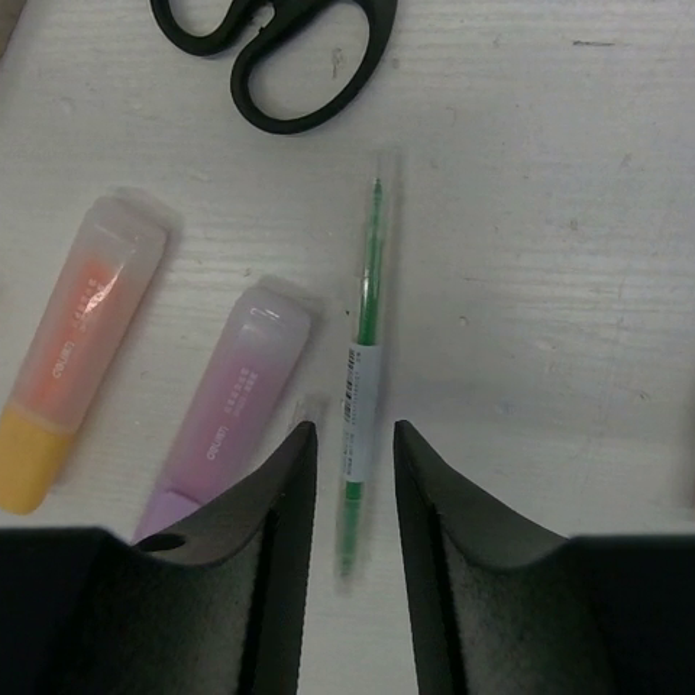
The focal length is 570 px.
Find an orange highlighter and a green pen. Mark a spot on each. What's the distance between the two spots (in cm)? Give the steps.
Orange highlighter: at (65, 369), depth ~ 17.5 cm
Green pen: at (367, 319), depth ~ 16.8 cm
Difference in the image plane ~ 9.4 cm
Depth difference = 17.5 - 16.8 = 0.7 cm
Total distance = sqrt(difference in the image plane**2 + depth difference**2) = sqrt(9.4**2 + 0.7**2) = 9.4 cm
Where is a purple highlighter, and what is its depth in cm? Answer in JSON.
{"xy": [232, 406], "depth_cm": 17.5}
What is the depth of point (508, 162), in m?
0.150
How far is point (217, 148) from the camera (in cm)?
15.7
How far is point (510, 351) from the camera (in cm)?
17.0
